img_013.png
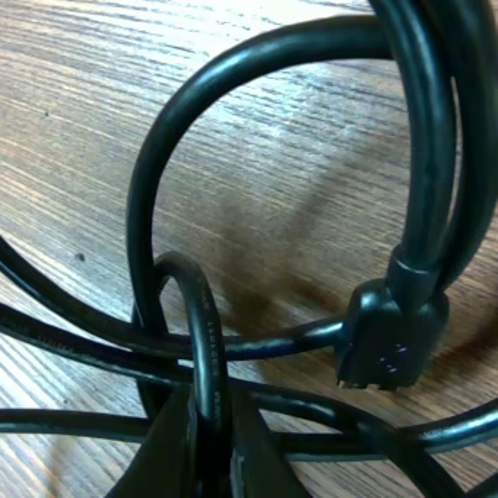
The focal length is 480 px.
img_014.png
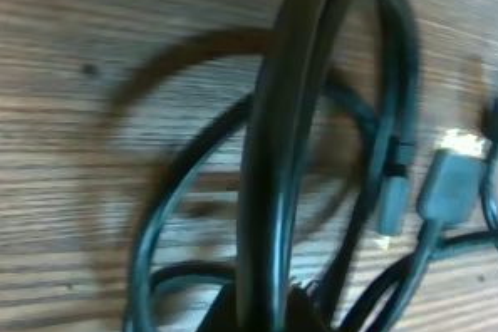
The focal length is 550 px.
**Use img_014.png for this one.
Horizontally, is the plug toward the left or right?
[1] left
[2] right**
[2] right

